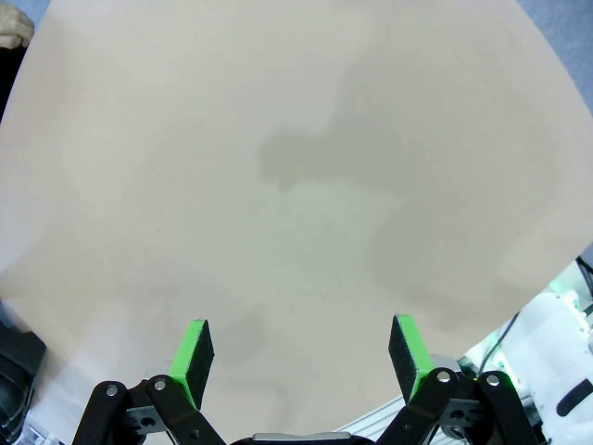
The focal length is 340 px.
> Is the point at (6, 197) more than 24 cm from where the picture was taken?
Yes.
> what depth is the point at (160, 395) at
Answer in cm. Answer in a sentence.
The point at (160, 395) is at a depth of 8.4 cm.
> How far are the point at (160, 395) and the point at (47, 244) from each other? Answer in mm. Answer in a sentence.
Measured point to point, the point at (160, 395) and the point at (47, 244) are 373 mm apart.
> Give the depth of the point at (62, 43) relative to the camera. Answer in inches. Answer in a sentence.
From the viewpoint of this photo, the point at (62, 43) is 9.4 in away.
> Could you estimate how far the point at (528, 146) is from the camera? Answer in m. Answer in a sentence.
The point at (528, 146) is at a depth of 0.237 m.
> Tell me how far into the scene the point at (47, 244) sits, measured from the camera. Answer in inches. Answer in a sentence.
In camera coordinates, the point at (47, 244) has a depth of 13.3 in.
